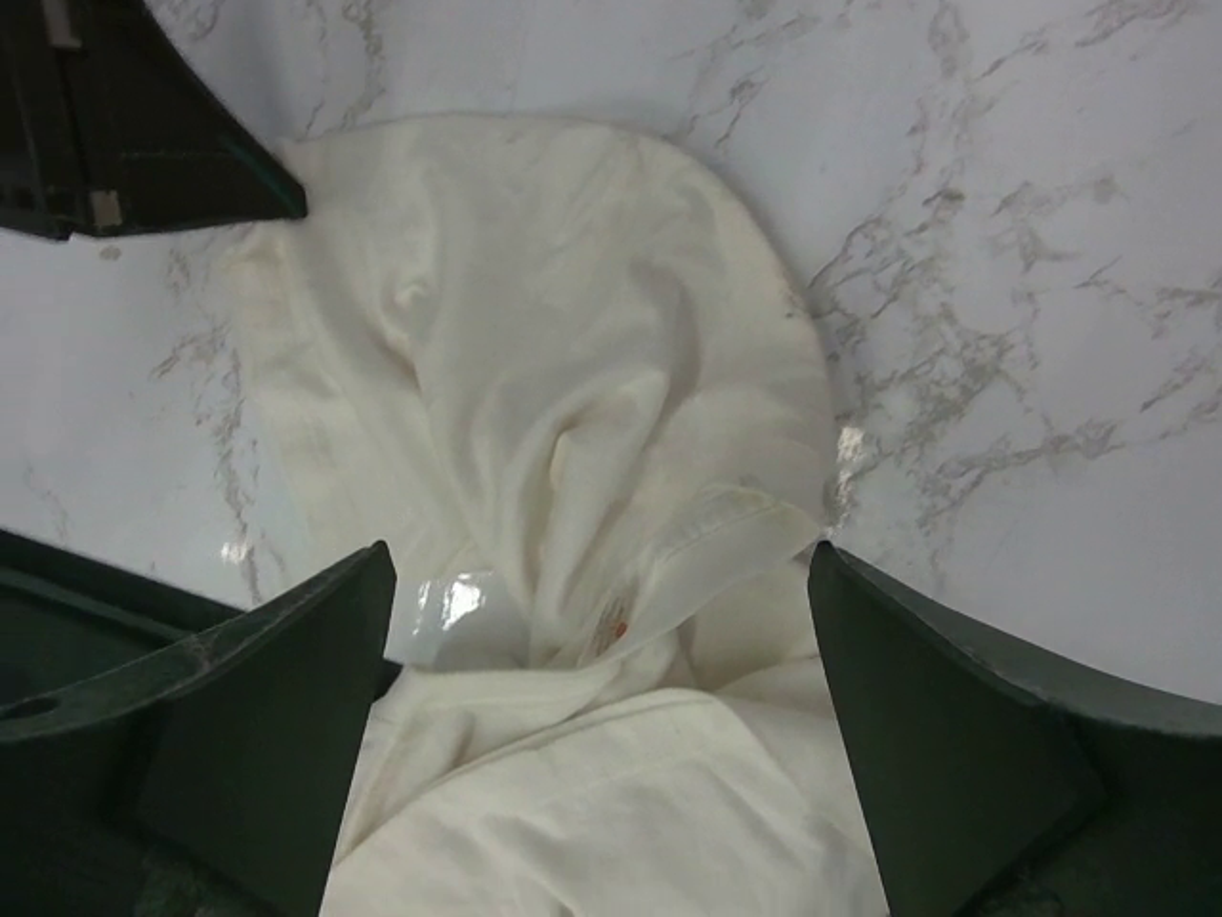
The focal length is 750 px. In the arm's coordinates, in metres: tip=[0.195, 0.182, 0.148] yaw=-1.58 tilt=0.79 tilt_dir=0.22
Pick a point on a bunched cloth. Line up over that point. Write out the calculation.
Bunched cloth: pixel (554, 344)
Spot straight below the gripper: (682, 477)
Offset right in the picture ≈ -0.049 m
Offset up in the picture ≈ 0.051 m
Picture right, in the arm's axes = (cos(yaw), sin(yaw)) = (cos(-1.58), sin(-1.58)) = (-0.009, -1.000)
Picture up, in the arm's axes = (-sin(yaw), cos(yaw)) = (1.000, -0.009)
Move = offset right × picture right + offset up × picture up = -0.049 × (-0.009, -1.000) + 0.051 × (1.000, -0.009) = (0.051, 0.049) m
New position = tip + move = (0.195, 0.182) + (0.051, 0.049) = (0.246, 0.231) m
Length of the move = √(0.051² + 0.049²) = 0.071 m
Already lined up (within 0.02 m)? 0.071 ≥ 0.02, so no
